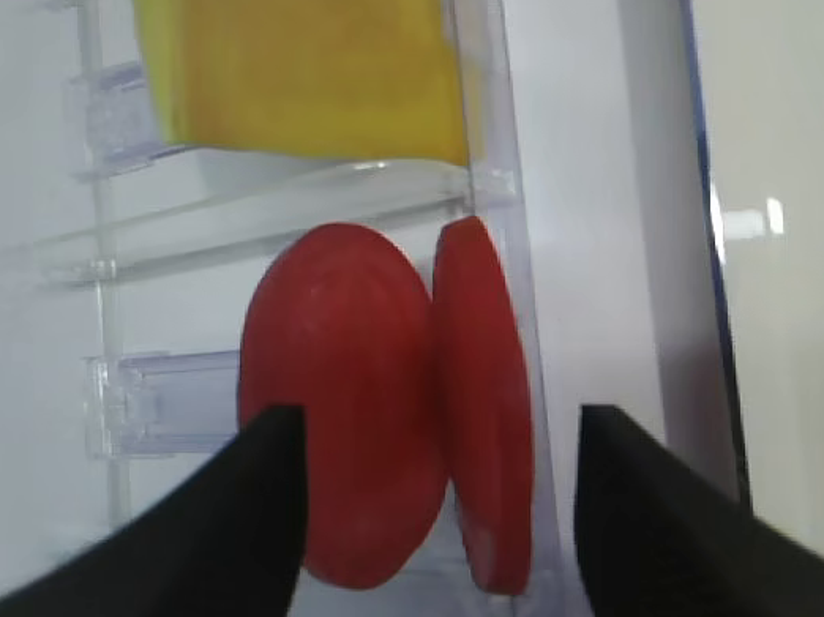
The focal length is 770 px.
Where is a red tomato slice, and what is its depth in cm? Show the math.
Location: (337, 341)
Edges: (322, 228), (357, 588)
Size in pixels = √((357 - 322)² + (588 - 228)²) = 362 px
Physical size ≈ 8.3 cm
Depth = focal length × physical size / size in pixels = 770 × 8.3 / 362 = 17.7 cm
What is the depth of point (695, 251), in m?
0.197
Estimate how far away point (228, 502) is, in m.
0.086
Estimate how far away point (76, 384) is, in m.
0.313
